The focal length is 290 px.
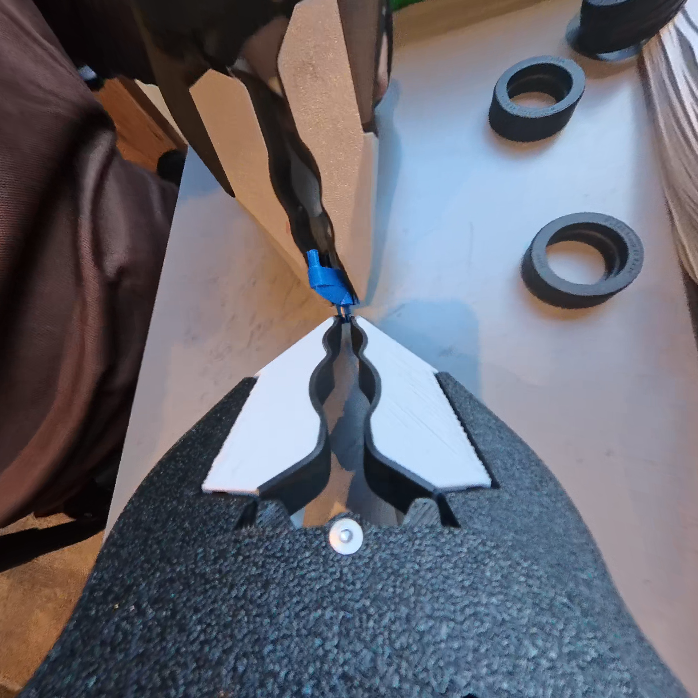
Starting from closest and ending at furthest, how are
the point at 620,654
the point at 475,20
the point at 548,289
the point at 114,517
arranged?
the point at 620,654, the point at 548,289, the point at 114,517, the point at 475,20

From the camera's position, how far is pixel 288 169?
0.131 metres

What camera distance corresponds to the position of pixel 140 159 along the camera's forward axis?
2.360ft

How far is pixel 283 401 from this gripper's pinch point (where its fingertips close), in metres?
0.076

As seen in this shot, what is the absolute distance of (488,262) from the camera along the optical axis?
0.152m

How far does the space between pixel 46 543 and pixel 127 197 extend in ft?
1.507

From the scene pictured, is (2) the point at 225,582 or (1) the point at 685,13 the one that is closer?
(2) the point at 225,582

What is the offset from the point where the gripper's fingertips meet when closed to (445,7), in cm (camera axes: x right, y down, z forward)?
(6.7, -22.3, 5.1)

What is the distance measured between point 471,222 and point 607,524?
0.149 m

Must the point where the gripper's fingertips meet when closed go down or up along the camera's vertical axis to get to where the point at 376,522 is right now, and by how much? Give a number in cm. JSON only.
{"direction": "down", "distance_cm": 9.3}

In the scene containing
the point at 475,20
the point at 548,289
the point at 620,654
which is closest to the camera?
the point at 620,654

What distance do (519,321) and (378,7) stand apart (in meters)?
0.128

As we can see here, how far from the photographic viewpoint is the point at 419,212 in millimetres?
169

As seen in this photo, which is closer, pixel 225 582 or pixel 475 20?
pixel 225 582

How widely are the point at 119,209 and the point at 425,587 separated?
28.7 centimetres

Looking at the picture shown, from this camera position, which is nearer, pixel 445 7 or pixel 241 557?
pixel 241 557

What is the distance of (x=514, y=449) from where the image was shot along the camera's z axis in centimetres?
7.2

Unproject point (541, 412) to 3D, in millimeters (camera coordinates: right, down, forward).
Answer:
(85, 28, 129)

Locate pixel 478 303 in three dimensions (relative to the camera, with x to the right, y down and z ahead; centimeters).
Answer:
(6.5, -2.3, 14.8)

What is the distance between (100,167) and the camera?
0.210 metres

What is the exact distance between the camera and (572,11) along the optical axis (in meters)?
0.178

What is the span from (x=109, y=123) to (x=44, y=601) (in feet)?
4.476

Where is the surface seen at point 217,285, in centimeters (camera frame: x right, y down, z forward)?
(-8.5, -4.1, 19.0)

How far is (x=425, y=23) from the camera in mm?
204

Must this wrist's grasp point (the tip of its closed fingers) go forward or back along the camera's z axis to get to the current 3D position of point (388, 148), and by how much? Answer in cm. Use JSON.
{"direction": "forward", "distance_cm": 3.2}

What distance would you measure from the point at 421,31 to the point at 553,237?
18.6 cm

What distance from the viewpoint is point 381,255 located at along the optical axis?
0.167m
